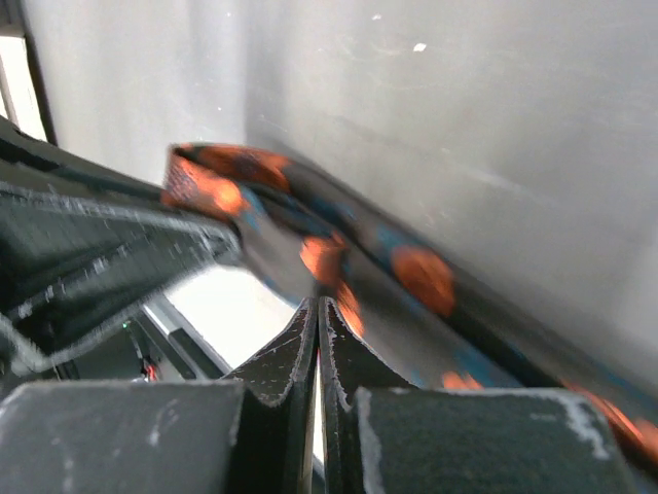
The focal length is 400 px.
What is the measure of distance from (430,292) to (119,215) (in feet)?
0.361

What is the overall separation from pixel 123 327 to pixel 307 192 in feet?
0.956

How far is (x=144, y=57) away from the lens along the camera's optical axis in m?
0.236

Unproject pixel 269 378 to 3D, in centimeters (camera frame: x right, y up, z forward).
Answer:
(-1.1, -2.5, 7.7)

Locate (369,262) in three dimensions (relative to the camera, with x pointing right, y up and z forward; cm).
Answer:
(1.5, -0.4, 14.5)

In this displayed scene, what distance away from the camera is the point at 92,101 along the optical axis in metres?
0.319

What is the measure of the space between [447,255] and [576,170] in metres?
0.045

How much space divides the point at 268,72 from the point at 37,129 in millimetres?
373

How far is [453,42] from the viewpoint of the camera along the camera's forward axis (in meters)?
0.109

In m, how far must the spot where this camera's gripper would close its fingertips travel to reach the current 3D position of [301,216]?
0.034

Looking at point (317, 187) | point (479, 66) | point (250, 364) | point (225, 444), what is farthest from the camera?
point (317, 187)

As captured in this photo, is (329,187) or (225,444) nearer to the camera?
(225,444)

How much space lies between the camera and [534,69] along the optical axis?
0.321 feet

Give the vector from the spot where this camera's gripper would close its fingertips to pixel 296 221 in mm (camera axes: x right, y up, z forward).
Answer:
(-8, 31, 3)

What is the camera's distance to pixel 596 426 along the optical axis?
32mm

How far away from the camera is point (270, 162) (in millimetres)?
164

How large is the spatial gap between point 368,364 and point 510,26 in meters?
0.089

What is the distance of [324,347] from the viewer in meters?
0.096

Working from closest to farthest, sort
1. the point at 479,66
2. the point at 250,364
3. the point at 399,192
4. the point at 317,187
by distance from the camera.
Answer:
1. the point at 250,364
2. the point at 479,66
3. the point at 399,192
4. the point at 317,187

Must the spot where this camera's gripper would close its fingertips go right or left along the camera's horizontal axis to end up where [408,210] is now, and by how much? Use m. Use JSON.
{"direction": "right", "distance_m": 0.031}

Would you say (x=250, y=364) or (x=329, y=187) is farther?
(x=329, y=187)

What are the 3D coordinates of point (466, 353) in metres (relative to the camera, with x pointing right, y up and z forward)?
(0.042, -0.031, 0.122)

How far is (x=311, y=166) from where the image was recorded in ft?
0.537

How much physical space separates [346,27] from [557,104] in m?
0.072

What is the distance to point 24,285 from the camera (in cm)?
13.7

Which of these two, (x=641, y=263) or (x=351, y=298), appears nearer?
(x=641, y=263)

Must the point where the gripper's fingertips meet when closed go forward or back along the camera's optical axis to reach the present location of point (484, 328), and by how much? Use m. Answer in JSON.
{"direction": "back", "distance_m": 0.027}
